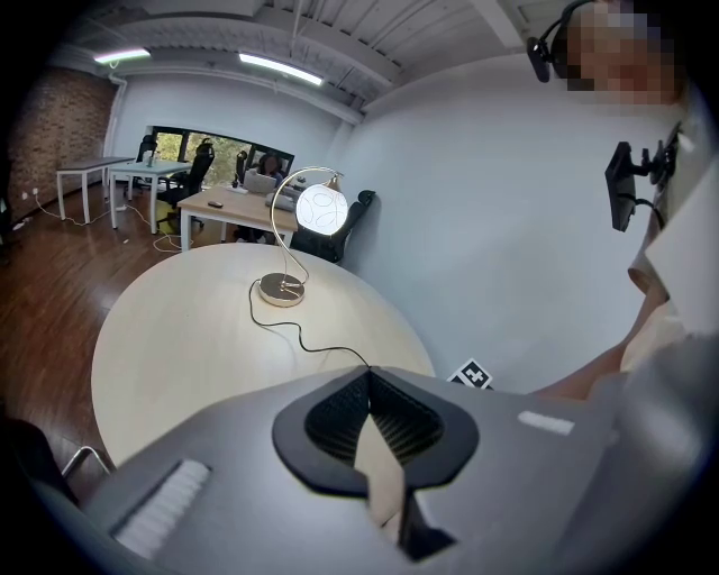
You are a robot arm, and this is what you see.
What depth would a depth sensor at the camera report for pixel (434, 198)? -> Depth: 1.019 m.
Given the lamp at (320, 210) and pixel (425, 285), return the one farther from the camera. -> Pixel (425, 285) is further away.
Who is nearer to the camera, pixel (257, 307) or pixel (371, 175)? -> I'd say pixel (257, 307).
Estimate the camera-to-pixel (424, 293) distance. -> Looks like 1.019 m.
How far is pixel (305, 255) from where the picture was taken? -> Approximately 0.807 m.
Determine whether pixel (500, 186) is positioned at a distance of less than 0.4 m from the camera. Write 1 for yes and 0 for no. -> 0
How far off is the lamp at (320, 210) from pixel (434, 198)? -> They're about 0.969 m apart.
